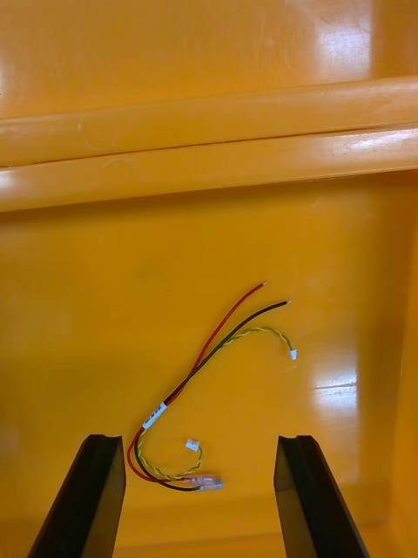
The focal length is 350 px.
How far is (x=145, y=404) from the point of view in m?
0.230

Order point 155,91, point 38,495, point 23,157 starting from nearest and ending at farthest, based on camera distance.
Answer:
point 23,157, point 155,91, point 38,495

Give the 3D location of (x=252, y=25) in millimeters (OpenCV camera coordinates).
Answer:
(25, -122, 164)

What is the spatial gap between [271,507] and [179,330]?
16.8 centimetres

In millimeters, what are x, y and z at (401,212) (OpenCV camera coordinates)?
(114, -38, 195)

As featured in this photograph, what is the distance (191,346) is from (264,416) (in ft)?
0.246

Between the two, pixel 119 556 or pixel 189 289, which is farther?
pixel 119 556

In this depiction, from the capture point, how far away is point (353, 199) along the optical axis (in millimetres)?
192

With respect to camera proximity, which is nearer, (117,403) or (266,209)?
(266,209)

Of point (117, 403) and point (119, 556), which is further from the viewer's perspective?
point (119, 556)

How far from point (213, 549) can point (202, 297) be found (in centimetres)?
21.3

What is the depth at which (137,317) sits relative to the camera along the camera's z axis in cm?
20.9

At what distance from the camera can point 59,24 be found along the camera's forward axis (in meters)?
0.160

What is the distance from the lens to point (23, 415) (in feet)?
0.750

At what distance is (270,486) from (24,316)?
0.214 metres

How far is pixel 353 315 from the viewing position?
0.215 metres

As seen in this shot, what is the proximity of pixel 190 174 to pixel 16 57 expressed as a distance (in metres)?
0.118

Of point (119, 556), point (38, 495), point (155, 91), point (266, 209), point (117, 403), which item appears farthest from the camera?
point (119, 556)

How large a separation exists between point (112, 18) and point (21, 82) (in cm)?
5.4

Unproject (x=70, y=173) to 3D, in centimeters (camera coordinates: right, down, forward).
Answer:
(-4.7, -3.7, 12.1)

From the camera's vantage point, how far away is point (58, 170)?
12.1cm

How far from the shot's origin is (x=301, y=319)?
0.215 meters

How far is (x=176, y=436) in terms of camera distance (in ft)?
0.784
